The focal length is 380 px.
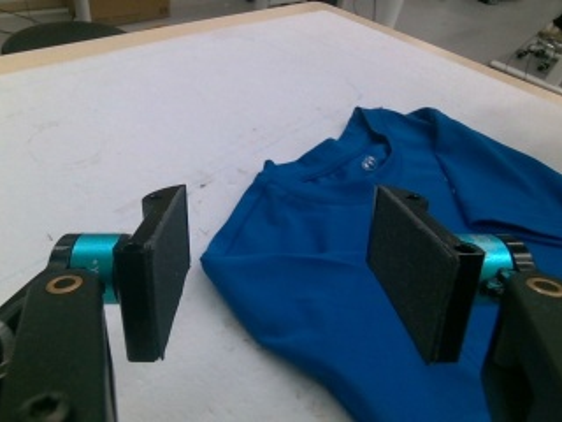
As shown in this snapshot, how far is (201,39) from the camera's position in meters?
0.424

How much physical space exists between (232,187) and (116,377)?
0.136 m

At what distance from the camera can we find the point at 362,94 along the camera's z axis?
0.394 metres

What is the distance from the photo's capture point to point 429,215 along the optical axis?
0.093m

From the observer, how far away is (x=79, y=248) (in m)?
0.078

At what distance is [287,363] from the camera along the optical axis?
17.3 cm

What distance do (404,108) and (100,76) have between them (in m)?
0.290

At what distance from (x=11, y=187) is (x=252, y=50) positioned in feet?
0.982

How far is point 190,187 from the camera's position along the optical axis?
244 millimetres

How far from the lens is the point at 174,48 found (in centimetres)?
39.7

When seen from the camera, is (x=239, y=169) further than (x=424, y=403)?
Yes

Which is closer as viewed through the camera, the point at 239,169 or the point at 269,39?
the point at 239,169

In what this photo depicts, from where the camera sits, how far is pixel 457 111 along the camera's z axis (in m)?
0.405

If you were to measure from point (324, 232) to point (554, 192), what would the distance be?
0.652 ft

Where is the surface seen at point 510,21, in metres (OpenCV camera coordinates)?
(1.915, -1.589, 3.372)

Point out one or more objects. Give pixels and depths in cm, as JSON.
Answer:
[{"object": "shirt", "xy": [480, 189], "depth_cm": 29.9}]

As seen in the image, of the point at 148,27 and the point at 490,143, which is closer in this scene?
the point at 490,143

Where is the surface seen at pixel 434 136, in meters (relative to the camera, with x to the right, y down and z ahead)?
(0.128, -0.063, 0.334)
